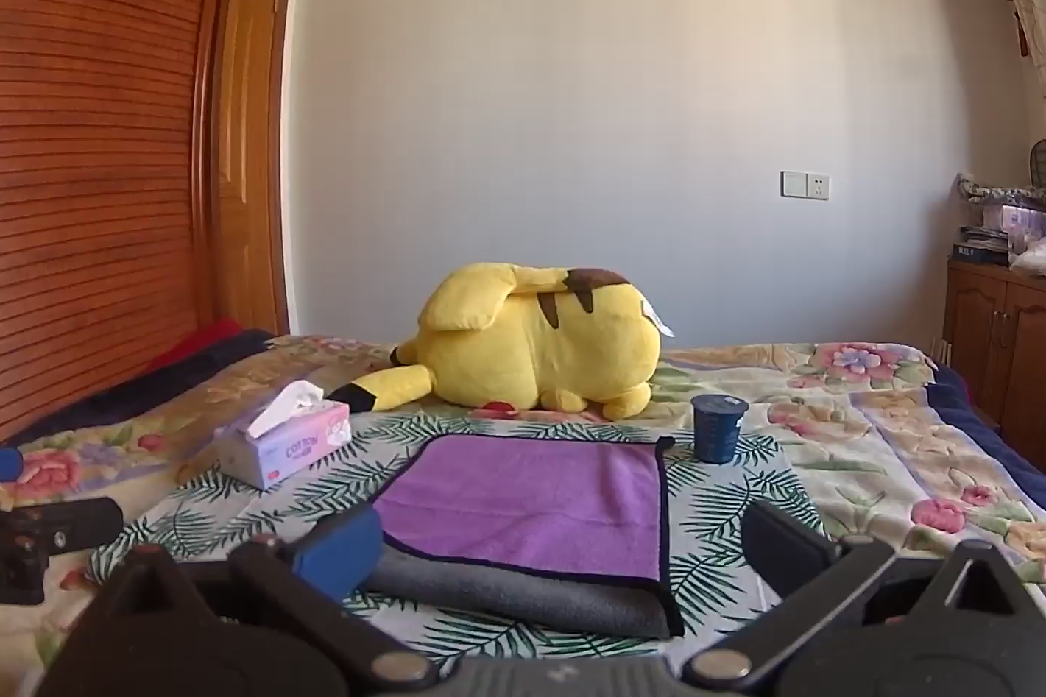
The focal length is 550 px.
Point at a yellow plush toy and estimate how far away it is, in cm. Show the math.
Pixel: (559, 338)
Edges: (499, 401), (503, 264)
Apparent span = √((503 - 499)² + (401 - 264)²) = 137 px
True span ≈ 21.4 cm
Distance = focal length × true span / apparent span = 550 × 21.4 / 137 = 85.9 cm
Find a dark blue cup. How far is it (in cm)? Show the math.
Pixel: (718, 415)
Edges: (693, 428), (739, 428)
Apparent span = 739 - 693 = 46 px
True span ≈ 5.2 cm
Distance = focal length × true span / apparent span = 550 × 5.2 / 46 = 62.2 cm
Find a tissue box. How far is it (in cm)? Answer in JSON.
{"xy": [260, 461], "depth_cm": 50.1}
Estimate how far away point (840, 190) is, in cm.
157.2
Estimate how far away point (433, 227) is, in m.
1.83
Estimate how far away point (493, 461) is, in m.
0.59
